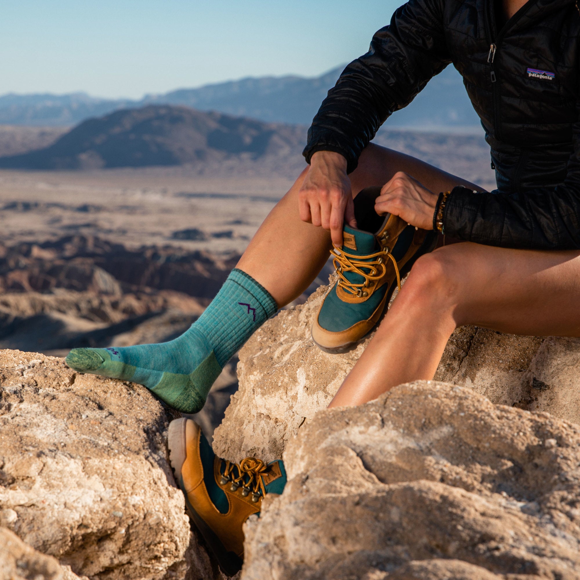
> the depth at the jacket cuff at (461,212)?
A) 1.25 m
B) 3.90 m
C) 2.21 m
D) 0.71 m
A
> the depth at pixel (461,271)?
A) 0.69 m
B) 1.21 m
B
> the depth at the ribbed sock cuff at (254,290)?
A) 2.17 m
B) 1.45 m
B
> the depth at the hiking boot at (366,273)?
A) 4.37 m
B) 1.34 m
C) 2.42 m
B
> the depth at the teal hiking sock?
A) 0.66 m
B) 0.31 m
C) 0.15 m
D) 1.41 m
D
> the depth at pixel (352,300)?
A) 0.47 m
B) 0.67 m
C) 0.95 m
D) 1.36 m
D
